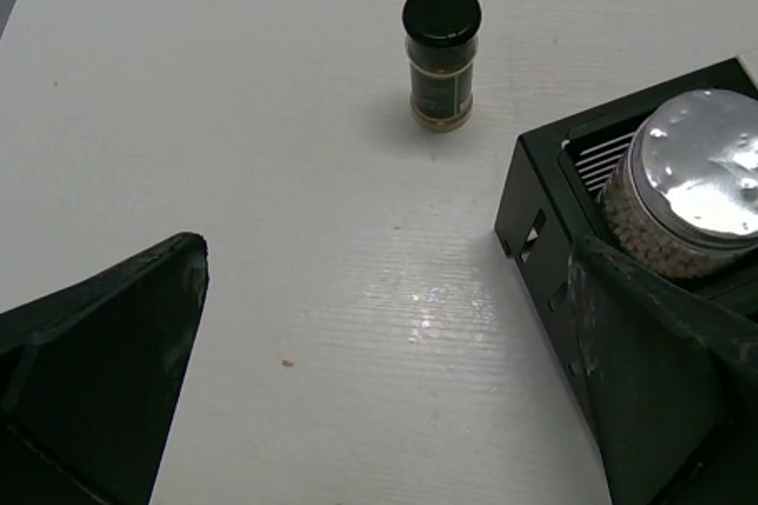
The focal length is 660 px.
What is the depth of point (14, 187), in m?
0.426
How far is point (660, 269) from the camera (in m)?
0.255
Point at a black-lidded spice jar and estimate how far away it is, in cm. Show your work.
Position in the image: (443, 12)
Edge pixels: (408, 55), (473, 55)
Apparent size = 473 - 408 = 65 px
True size ≈ 3.5 cm
Distance = focal length * true size / apparent size = 660 * 3.5 / 65 = 35.5 cm
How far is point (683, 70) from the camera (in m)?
0.436
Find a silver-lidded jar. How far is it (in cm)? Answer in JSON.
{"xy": [710, 179], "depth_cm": 22.1}
